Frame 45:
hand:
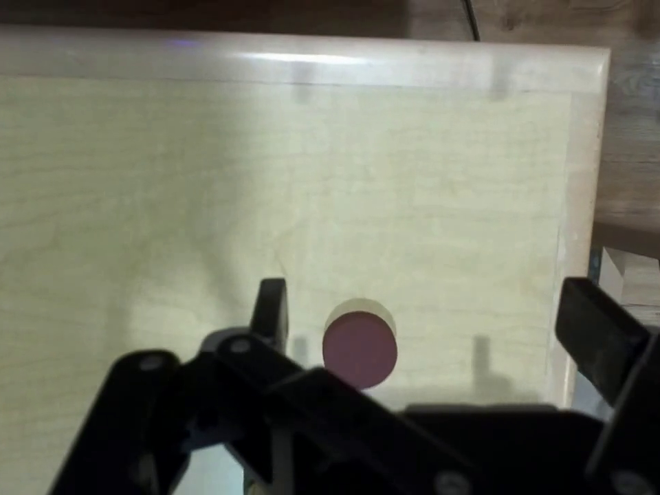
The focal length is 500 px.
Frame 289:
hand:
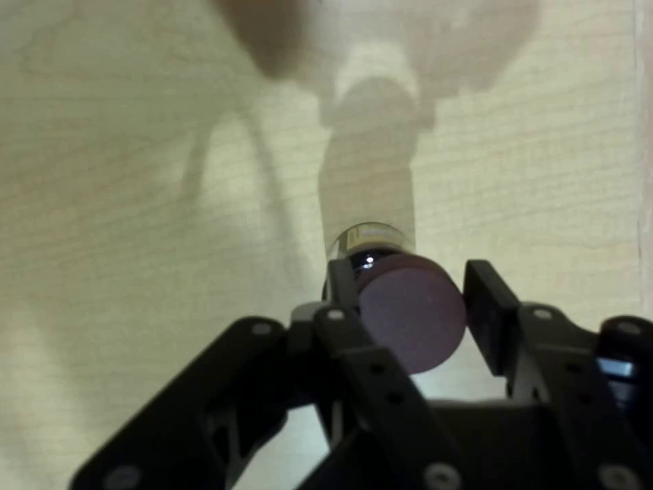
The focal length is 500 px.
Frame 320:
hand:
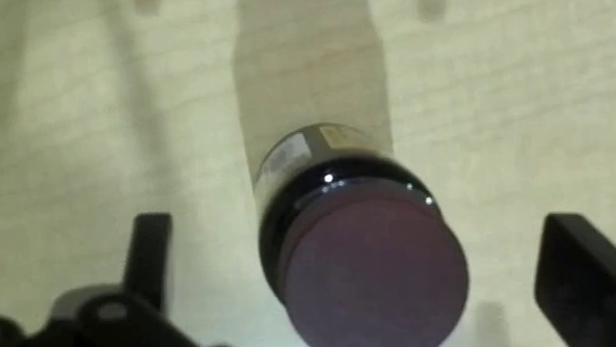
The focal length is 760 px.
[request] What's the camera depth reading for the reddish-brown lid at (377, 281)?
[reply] 16.4 centimetres
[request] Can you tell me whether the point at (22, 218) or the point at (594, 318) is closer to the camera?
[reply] the point at (594, 318)
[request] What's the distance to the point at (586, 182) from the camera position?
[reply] 26.4 centimetres
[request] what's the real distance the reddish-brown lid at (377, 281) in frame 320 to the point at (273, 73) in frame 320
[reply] 10.3 centimetres
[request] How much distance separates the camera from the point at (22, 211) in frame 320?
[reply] 24.7 centimetres
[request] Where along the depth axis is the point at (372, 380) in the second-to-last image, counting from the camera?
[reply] 9.4 centimetres
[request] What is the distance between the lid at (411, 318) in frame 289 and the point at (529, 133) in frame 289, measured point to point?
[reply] 14.2 centimetres
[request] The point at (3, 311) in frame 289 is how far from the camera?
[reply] 28.0 centimetres
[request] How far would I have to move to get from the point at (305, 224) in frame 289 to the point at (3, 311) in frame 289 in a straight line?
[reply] 17.8 centimetres
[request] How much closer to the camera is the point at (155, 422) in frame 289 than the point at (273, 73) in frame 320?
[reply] 15.9 centimetres
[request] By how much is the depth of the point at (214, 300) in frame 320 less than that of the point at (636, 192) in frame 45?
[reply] 79.5 centimetres
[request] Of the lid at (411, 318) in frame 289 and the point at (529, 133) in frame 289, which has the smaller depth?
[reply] the lid at (411, 318) in frame 289
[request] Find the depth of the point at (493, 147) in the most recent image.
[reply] 25.8 centimetres
